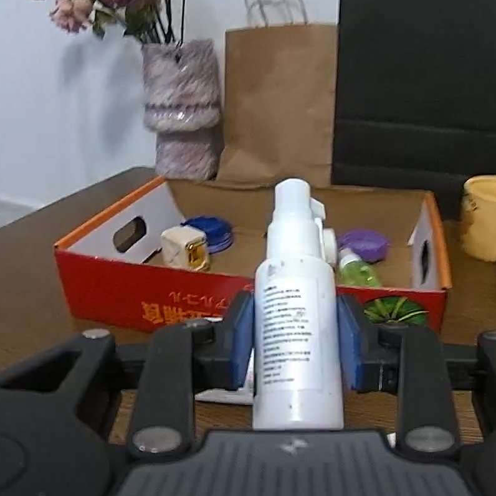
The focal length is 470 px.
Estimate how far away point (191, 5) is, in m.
0.779
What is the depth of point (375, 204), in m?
0.522
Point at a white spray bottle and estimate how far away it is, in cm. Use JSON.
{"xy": [298, 309], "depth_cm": 12.9}
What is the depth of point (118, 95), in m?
0.895
